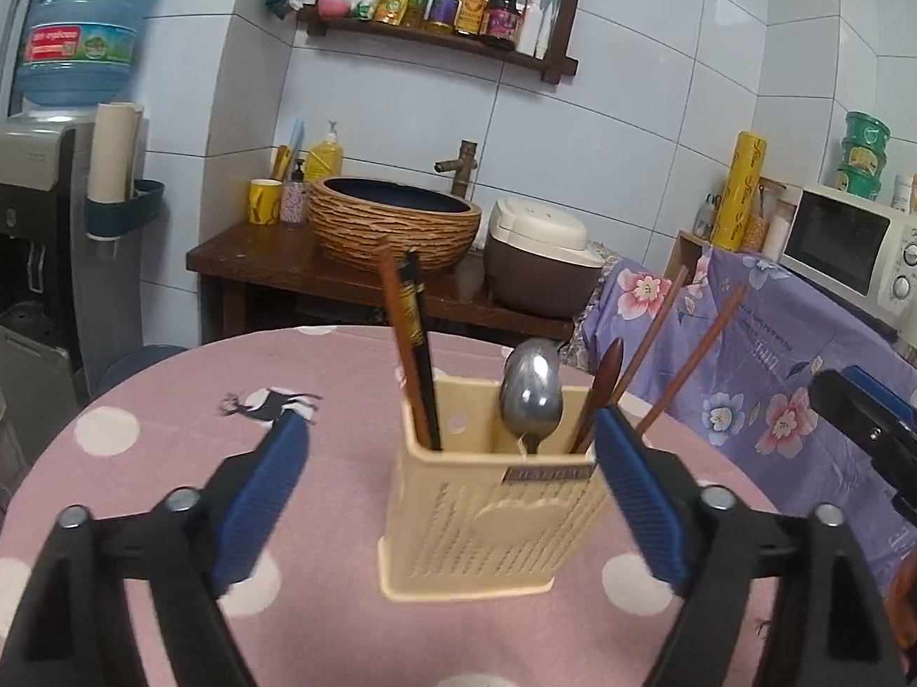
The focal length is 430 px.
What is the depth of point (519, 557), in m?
0.25
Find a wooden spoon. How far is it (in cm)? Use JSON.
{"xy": [602, 387], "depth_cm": 27.0}
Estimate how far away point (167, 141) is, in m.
0.72
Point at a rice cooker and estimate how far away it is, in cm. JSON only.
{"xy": [542, 260], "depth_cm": 76.8}
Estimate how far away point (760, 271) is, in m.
0.90
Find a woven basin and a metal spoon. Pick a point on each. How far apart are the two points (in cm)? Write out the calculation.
Woven basin: at (394, 232), depth ≈ 80.0 cm
Metal spoon: at (531, 394), depth ≈ 24.3 cm
Offset across the image ≈ 23.2 cm
Depth offset = 80.0 − 24.3 = 55.7 cm
Total distance = √(offset across the image² + depth offset²) = √(23.2² + 55.7²) = 60.3 cm
